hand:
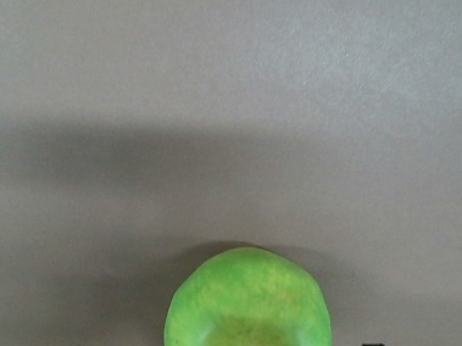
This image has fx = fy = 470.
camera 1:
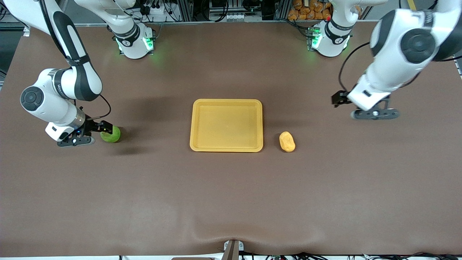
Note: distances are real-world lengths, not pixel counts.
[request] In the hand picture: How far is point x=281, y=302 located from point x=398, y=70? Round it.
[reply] ~0.13 m
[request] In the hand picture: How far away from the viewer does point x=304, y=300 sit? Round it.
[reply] ~0.20 m
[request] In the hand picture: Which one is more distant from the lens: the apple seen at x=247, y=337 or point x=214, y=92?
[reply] point x=214, y=92
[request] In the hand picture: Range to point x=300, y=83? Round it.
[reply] ~0.24 m
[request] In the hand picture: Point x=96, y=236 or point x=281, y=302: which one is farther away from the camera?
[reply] point x=96, y=236
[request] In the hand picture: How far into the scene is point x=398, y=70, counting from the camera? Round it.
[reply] ~0.23 m
